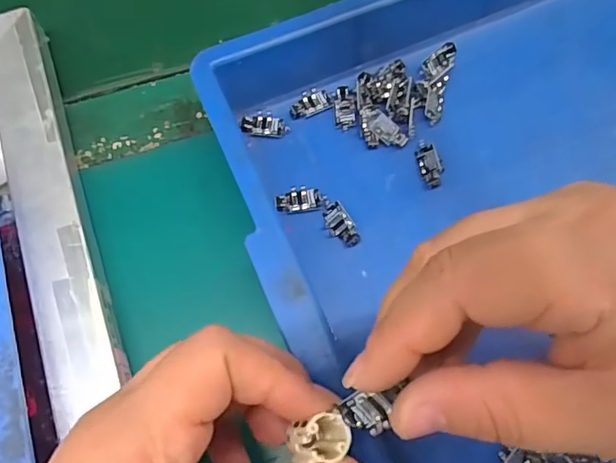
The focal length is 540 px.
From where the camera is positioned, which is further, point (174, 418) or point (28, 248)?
point (28, 248)

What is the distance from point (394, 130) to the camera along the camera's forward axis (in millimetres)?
288

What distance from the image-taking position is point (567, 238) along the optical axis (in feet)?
0.41

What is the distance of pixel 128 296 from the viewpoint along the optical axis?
266mm

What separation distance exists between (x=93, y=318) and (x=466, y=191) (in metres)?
0.19

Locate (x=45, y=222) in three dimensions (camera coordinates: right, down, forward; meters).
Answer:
(-0.127, -0.004, 0.261)

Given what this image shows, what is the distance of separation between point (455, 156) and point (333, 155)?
64 mm

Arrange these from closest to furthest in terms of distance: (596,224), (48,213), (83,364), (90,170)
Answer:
(596,224) → (83,364) → (48,213) → (90,170)

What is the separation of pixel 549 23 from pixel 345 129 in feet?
0.46

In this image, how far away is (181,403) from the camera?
14.0 cm

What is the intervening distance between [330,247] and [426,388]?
13.3cm

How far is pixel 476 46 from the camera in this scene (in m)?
0.31

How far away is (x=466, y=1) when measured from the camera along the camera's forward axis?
297 mm

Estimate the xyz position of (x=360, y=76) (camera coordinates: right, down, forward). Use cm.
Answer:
(3.0, -8.7, 30.2)

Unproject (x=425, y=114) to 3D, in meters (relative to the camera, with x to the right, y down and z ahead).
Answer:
(0.064, -0.064, 0.295)

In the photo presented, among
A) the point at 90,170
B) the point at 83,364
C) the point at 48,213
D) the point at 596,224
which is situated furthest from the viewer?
the point at 90,170

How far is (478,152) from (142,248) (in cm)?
18.3

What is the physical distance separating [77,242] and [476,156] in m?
0.21

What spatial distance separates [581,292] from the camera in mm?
120

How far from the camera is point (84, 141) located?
0.989 ft

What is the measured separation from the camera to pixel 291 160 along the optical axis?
29.0 cm

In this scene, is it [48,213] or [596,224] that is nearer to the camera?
[596,224]

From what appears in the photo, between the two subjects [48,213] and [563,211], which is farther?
[48,213]
